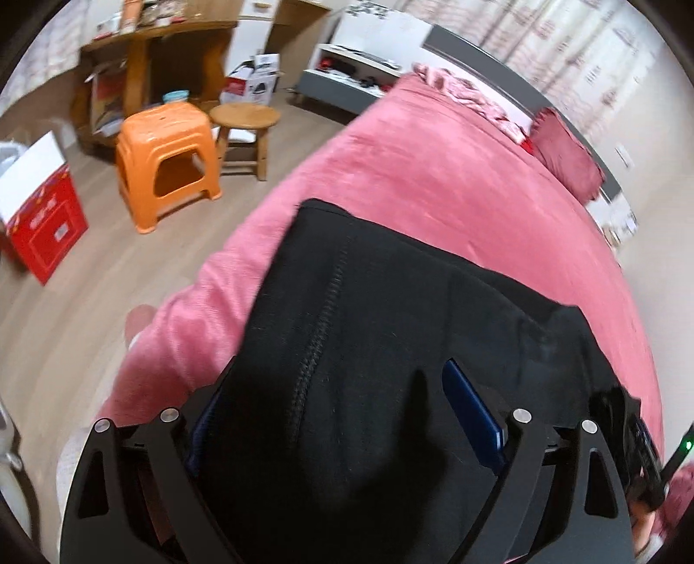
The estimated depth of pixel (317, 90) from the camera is 124.9 centimeters.
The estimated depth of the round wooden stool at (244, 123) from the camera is 68.2 centimeters.
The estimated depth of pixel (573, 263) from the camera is 38.4 centimeters.
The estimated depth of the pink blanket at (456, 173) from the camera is 34.8 centimeters.
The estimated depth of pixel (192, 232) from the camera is 67.6 centimeters.
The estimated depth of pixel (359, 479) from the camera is 9.4 centimeters.
